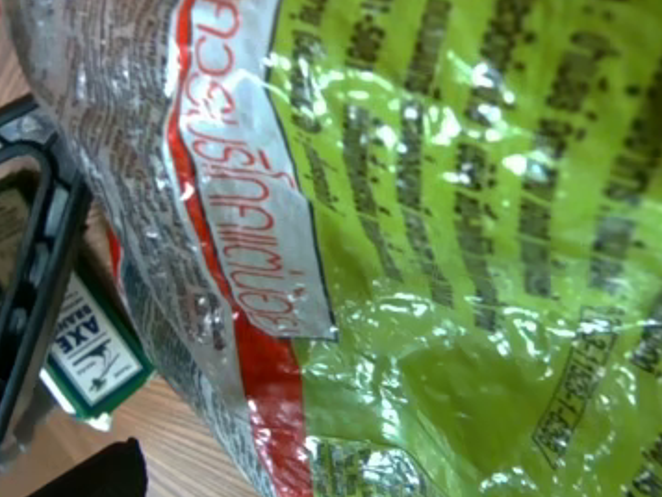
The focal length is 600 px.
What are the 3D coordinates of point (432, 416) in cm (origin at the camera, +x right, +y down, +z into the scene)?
(1.3, 2.0, 7.2)

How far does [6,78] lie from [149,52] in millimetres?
135

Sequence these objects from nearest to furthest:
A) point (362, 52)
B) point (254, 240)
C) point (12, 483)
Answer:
1. point (362, 52)
2. point (254, 240)
3. point (12, 483)

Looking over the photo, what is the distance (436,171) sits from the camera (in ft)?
0.176

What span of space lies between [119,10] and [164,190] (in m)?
0.023

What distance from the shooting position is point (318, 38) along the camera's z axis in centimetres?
5.5

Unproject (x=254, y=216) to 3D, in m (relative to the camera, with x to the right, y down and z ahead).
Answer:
(-0.009, -0.004, 0.071)

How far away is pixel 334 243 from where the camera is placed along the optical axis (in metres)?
0.068

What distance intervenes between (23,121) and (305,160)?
94mm

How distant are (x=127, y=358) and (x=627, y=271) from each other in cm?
22.0

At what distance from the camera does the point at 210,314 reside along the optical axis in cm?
8.8

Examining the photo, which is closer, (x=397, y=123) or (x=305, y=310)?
(x=397, y=123)

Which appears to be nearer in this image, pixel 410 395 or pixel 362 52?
pixel 362 52

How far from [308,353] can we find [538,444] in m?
0.032

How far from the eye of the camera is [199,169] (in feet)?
0.233

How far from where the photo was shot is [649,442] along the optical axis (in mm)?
55

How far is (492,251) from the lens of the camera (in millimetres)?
55

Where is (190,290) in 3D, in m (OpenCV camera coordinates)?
(-0.020, 0.006, 0.089)

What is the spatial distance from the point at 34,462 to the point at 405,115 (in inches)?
36.08

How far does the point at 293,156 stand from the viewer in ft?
0.208

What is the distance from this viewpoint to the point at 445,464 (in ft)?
0.242

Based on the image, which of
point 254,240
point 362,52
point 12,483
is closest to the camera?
point 362,52

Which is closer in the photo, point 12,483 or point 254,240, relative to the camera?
point 254,240
